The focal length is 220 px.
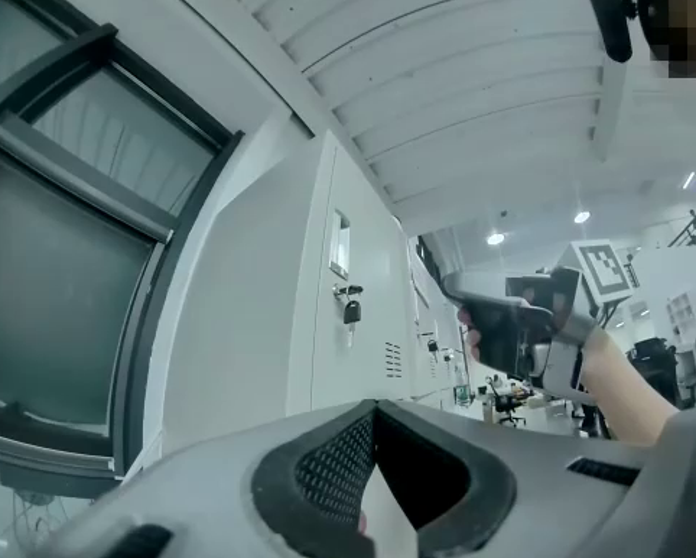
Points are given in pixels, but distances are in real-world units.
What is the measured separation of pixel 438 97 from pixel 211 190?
1.334m

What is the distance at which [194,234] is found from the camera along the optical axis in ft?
2.198

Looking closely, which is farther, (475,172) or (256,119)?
(475,172)

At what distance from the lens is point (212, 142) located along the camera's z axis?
102.3 cm

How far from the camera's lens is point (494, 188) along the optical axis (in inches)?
58.55

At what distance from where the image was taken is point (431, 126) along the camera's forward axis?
121.9 cm

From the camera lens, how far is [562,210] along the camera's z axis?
3363mm

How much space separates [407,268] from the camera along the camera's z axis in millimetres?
535

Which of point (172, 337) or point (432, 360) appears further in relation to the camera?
point (432, 360)

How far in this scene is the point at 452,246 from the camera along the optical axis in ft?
16.637

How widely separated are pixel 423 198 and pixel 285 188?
1.649 meters

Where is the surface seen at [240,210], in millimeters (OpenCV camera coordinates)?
(-234, -149, 448)

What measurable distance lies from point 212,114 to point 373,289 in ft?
4.263

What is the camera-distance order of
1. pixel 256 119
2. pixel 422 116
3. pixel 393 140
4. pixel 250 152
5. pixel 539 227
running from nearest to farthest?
pixel 250 152, pixel 256 119, pixel 422 116, pixel 393 140, pixel 539 227

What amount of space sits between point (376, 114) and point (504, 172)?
1090 mm

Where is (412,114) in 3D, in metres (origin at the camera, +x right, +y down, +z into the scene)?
(0.379, -1.045, 1.172)

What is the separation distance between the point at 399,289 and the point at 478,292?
291mm

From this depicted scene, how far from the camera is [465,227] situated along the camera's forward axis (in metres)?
4.528

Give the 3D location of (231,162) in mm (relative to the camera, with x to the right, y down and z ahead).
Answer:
(-498, -494, 833)

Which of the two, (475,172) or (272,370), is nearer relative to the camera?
(272,370)

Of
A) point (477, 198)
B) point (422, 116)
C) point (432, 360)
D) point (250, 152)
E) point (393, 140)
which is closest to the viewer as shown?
point (432, 360)

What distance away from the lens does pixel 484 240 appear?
4667 millimetres

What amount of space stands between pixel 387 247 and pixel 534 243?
5915 millimetres
